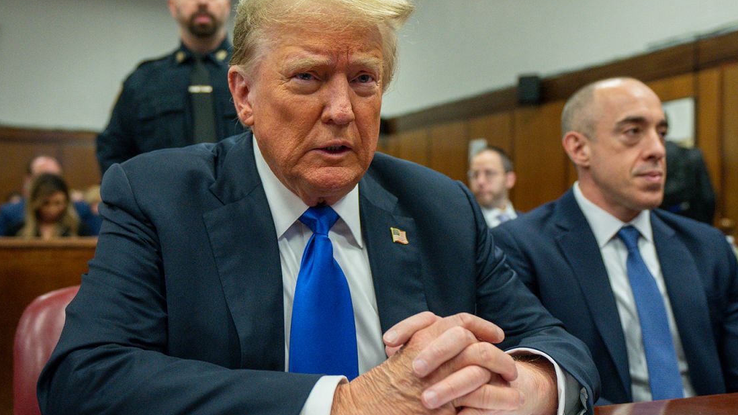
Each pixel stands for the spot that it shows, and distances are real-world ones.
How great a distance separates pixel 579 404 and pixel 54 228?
456 cm

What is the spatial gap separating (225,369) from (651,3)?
7.04 m

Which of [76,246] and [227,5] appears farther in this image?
[76,246]

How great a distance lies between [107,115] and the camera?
12466mm

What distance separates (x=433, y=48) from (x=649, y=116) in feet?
28.1

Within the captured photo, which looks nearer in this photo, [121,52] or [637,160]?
[637,160]

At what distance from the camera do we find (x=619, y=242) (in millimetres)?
2146

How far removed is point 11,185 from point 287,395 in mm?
12142

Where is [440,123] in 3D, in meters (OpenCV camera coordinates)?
(1.06, -1.25, 10.67)

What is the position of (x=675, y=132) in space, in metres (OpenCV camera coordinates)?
(2.98, -0.73, 6.90)

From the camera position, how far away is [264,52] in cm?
133

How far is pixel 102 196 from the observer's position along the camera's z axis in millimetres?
1339

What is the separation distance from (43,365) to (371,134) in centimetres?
76

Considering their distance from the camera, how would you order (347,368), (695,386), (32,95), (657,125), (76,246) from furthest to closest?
(32,95) > (76,246) > (657,125) > (695,386) > (347,368)

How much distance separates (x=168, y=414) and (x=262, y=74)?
0.63 meters

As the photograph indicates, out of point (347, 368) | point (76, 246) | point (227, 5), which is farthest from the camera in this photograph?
point (76, 246)

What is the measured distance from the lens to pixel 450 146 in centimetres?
1047

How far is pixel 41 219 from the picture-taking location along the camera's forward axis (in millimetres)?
5026

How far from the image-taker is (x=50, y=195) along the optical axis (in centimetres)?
500

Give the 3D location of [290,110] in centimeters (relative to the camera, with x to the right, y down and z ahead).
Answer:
(-14, -18, 131)

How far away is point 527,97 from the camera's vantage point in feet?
28.1

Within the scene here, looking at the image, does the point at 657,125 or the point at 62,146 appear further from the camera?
the point at 62,146

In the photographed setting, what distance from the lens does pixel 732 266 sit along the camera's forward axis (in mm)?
2117
